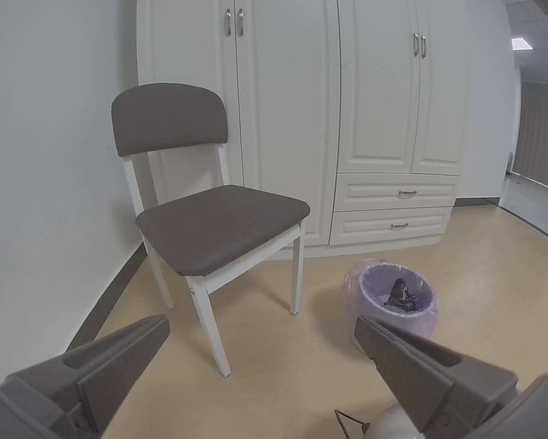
Which one is farther, camera-wise: the spot at (362, 200) or the spot at (341, 52)? -> The spot at (362, 200).
If you stretched a string from the spot at (300, 154) straight to the spot at (362, 200), how long would it be? -> ~373 mm.
farther from camera: the spot at (188, 368) or the spot at (255, 335)? -> The spot at (255, 335).
If I'm looking through this camera, how far away is the spot at (137, 89)? -> ~448 mm.
I need to know which of the spot at (300, 154) and the spot at (115, 133) is farther from the camera. -> The spot at (300, 154).
Based on this photo, what's the distance between the spot at (255, 335) and the spot at (115, 133)? -> ~759 mm.
